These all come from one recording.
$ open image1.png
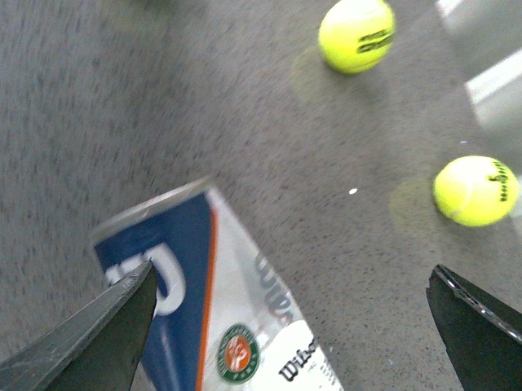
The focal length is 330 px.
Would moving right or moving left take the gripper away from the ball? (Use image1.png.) left
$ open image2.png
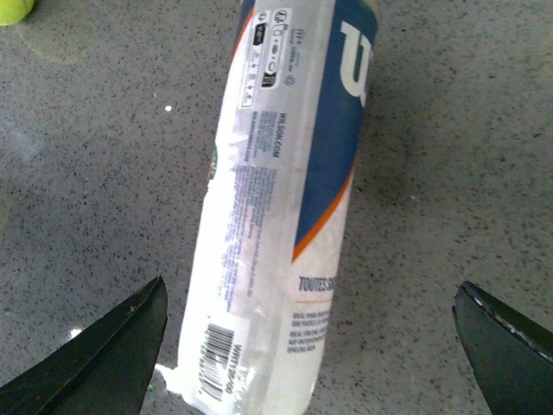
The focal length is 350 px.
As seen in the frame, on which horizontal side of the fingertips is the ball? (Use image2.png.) left
